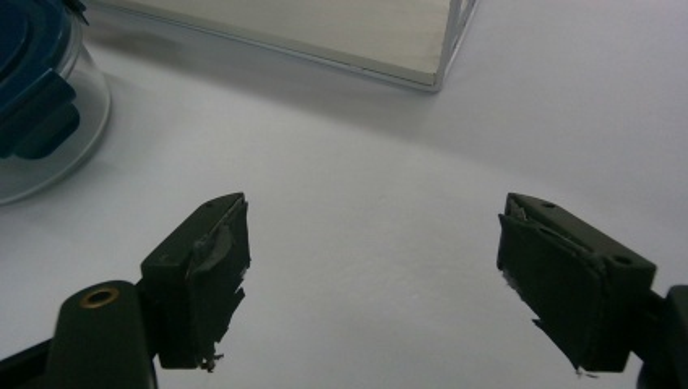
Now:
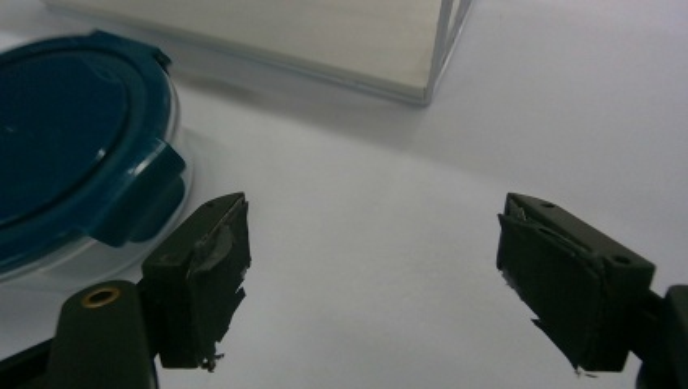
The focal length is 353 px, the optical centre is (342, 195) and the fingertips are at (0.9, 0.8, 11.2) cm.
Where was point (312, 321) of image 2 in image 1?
[313, 319]
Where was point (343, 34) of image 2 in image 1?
[348, 18]
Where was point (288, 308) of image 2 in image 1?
[287, 305]
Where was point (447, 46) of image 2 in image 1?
[458, 30]
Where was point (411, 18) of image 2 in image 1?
[421, 1]
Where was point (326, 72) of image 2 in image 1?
[330, 57]
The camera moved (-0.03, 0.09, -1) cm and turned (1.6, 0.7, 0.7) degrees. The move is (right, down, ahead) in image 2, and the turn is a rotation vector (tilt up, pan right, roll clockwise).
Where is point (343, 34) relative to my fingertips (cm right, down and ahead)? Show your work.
In image 1: (348, 18)
Lens distortion: small
Corrected for the turn = (348, 18) rotated by (-1.6, -0.7, -0.7) degrees = (342, 30)
Shift in y = 30 − 34 = -4 px, too small to triangulate
Depth ≈ 26.9 cm
Right of the camera = (x − centre x) × depth ÷ focal length = (343 − 342) × 26.9 ÷ 353 = 0.1 cm
Down from the camera = (y − centre y) × depth ÷ focal length = (34 − 195) × 26.9 ÷ 353 = -12.3 cm
From the fingertips = (right, down, depth) − fingertips = (0.1, -12.3, 26.9) − (0.9, 0.8, 11.2) = (-0.8, -13.1, 15.7) cm
If I closed now, would that point be between the fingertips? no
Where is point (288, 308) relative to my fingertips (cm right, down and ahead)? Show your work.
In image 1: (287, 305)
Lens distortion: small
Corrected for the turn = (287, 305) rotated by (-1.6, -0.7, -0.7) degrees = (283, 317)
Shift in y = 317 − 308 = 9 px, too small to triangulate
Depth ≈ 18.5 cm
Right of the camera = (x − centre x) × depth ÷ focal length = (288 − 342) × 18.5 ÷ 353 = -2.8 cm
Down from the camera = (y − centre y) × depth ÷ focal length = (308 − 195) × 18.5 ÷ 353 = 5.9 cm
From the fingertips = (right, down, depth) − fingertips = (-2.8, 5.9, 18.5) − (0.9, 0.8, 11.2) = (-3.7, 5.1, 7.3) cm
If I closed now, would that point be between the fingertips? no
